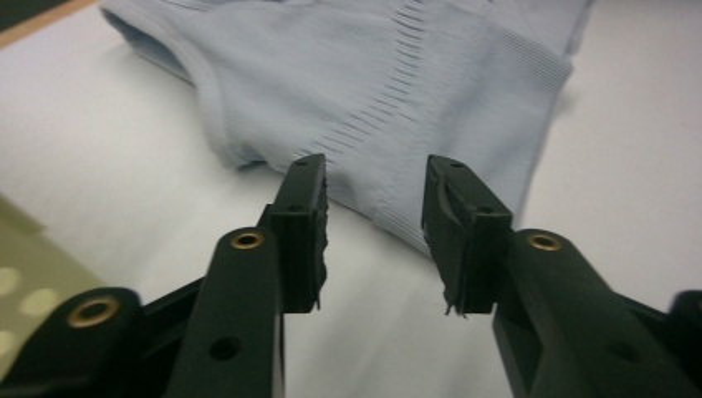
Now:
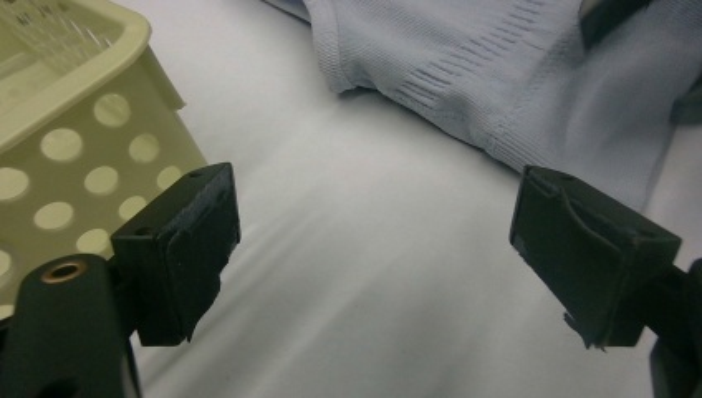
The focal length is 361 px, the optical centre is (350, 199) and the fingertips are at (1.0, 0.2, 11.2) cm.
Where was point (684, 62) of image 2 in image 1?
[534, 122]
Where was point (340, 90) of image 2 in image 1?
[234, 166]
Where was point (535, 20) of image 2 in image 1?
[408, 92]
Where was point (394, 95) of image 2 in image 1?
[285, 170]
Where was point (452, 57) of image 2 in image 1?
[335, 133]
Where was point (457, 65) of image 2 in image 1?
[340, 142]
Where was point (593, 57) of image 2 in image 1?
[460, 122]
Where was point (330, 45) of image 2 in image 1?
[218, 127]
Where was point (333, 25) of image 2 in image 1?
[220, 106]
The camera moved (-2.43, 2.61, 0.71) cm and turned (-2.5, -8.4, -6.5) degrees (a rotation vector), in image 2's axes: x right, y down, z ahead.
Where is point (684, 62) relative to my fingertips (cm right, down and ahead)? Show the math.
Same point in image 1: (534, 122)
Lens distortion: small
Without the rotation = (534, 122) rotated by (2.5, 8.4, 6.5) degrees = (618, 124)
Disparity in x = 618 − 684 = -66 px
Pixels from centre = 618 − 350 = 268 px
Depth = (focal length × move right − pixels from centre × move ahead) ÷ disparity = (361 × (-2.43) − 268 × 0.71) ÷ (-66) = (-877.23 − 190.28) ÷ (-66) = -1067.51 ÷ (-66) = 16.2 cm
Right of the camera = (x − centre x) × depth ÷ focal length = (684 − 350) × 16.2 ÷ 361 = 15.0 cm
Down from the camera = (y − centre y) × depth ÷ focal length = (62 − 199) × 16.2 ÷ 361 = -6.1 cm
Offset = (right, down, depth) − fingertips = (15.0, -6.1, 16.2) − (1.0, 0.2, 11.2) = (14.0, -6.3, 5.0) cm
Between the fingers? no
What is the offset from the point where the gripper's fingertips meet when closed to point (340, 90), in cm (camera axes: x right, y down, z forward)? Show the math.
Same point in image 1: (234, 166)
Lens distortion: small
Without the rotation = (234, 166) rotated by (2.5, 8.4, 6.5) degrees = (295, 142)
Disparity in y = 142 − 90 = 52 px
Pixels from centre = 142 − 199 = -57 px
Depth = (focal length × move down − pixels from centre × move ahead) ÷ disparity = (361 × 2.61 − (-57) × 0.71) ÷ 52 = (942.21 − (-40.47)) ÷ 52 = 982.68 ÷ 52 = 18.9 cm
Right of the camera = (x − centre x) × depth ÷ focal length = (340 − 350) × 18.9 ÷ 361 = -0.5 cm
Down from the camera = (y − centre y) × depth ÷ focal length = (90 − 199) × 18.9 ÷ 361 = -5.7 cm
Offset = (right, down, depth) − fingertips = (-0.5, -5.7, 18.9) − (1.0, 0.2, 11.2) = (-1.5, -5.9, 7.7) cm
Between the fingers? no
